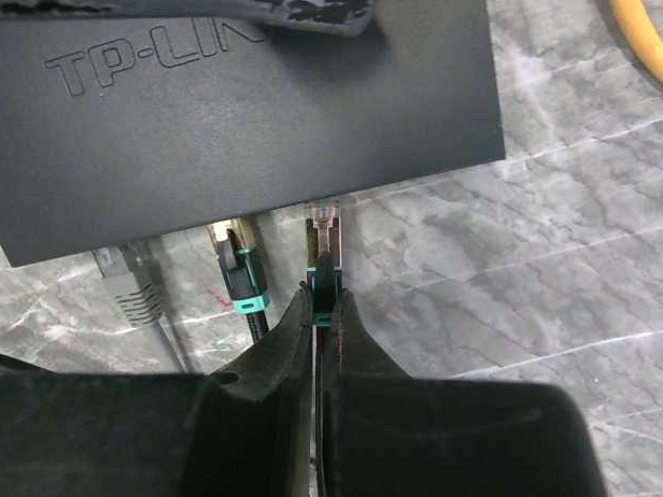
Can you tell how far the surface at (236, 450) is from the camera?
(A) 7.9 cm
(B) 4.4 cm
(B)

Need depth of the surface at (351, 235) from the camera.
(A) 15.0 cm
(B) 27.3 cm
(A)

What distance separates the surface at (658, 329) from the camera?
(A) 28.0 cm
(B) 14.7 cm
(B)

how far away is the surface at (43, 88) from the camera in this shot
(A) 12.0 cm
(B) 25.6 cm
(C) 115.8 cm
(D) 54.4 cm
(A)

